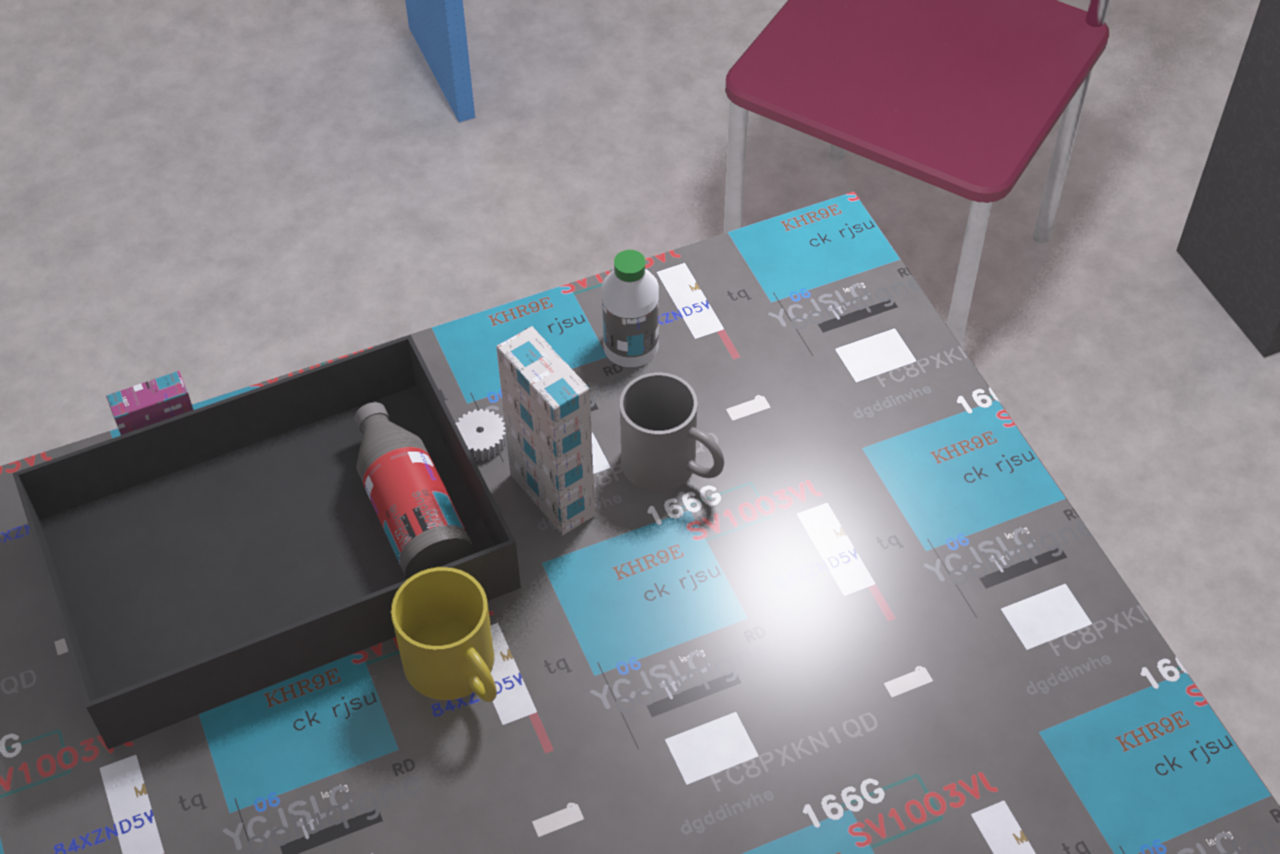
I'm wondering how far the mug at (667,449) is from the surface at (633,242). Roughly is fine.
approximately 1.4 meters
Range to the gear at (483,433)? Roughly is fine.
approximately 1.7 meters
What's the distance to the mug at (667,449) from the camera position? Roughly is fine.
approximately 1.6 meters
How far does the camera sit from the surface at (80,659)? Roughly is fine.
approximately 1.6 meters
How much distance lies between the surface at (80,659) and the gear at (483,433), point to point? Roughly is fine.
approximately 0.4 meters
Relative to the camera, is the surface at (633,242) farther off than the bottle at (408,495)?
yes
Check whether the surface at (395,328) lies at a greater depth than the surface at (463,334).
yes
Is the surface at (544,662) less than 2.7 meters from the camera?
yes
